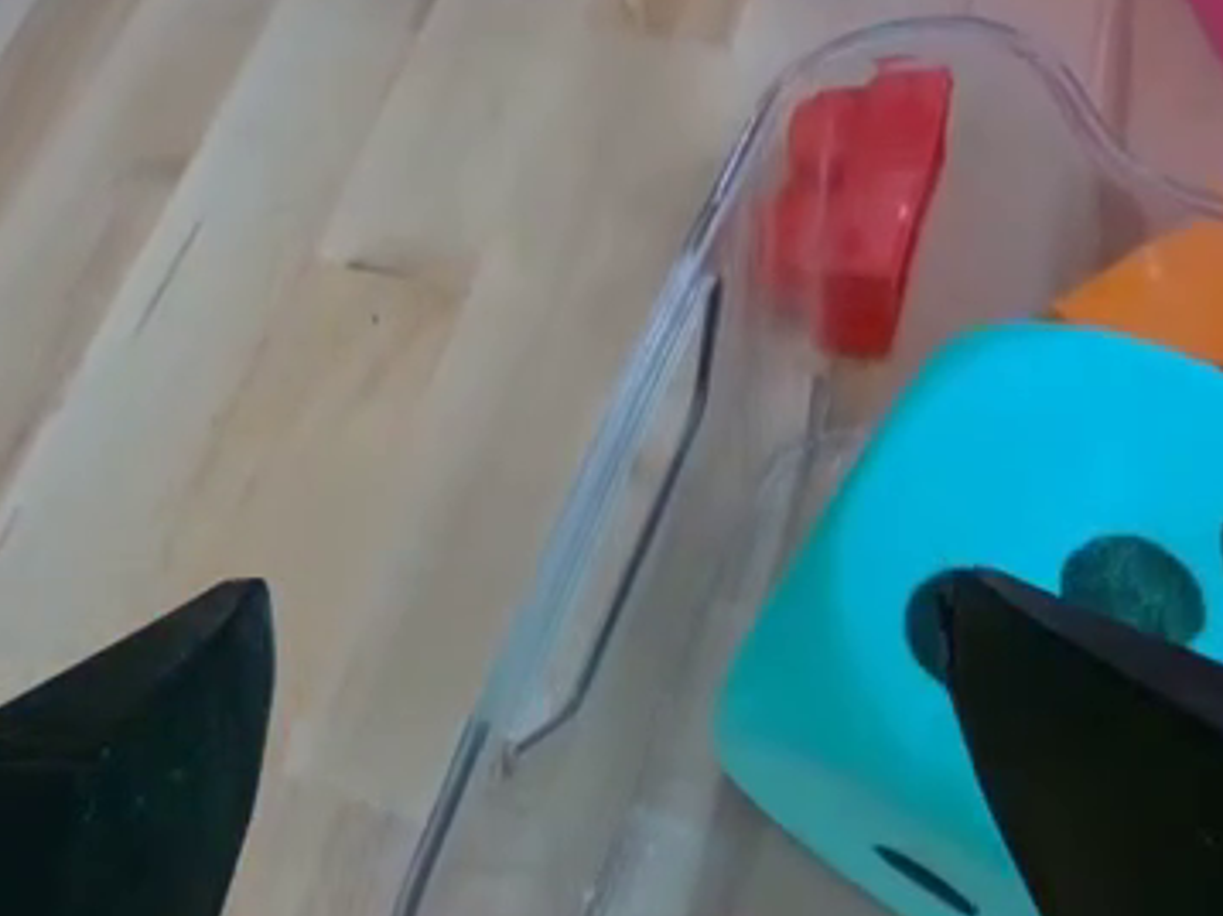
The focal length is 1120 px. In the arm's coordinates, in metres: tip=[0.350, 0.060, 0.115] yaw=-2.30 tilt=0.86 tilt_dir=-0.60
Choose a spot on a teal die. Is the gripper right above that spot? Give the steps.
Teal die: pixel (1033, 473)
Going straight down, the gripper lands at: (674, 845)
Error right in the image ≈ 0.054 m
Error up in the image ≈ 0.035 m
Image right, in the arm's axes = (cos(yaw), sin(yaw)) = (cos(-2.30), sin(-2.30)) = (-0.666, -0.746)
Image up, in the arm's axes = (-sin(yaw), cos(yaw)) = (0.746, -0.666)
Move = error right × image right + error up × image up = 0.054 × (-0.666, -0.746) + 0.035 × (0.746, -0.666) = (-0.010, -0.064) m
Goal = tip + move = (0.350, 0.060) + (-0.010, -0.064) = (0.340, -0.004) m
Length of the move = √((-0.010)² + (-0.064)²) = 0.065 m
Lined up (within 0.02 m)? 0.065 ≥ 0.02, so no
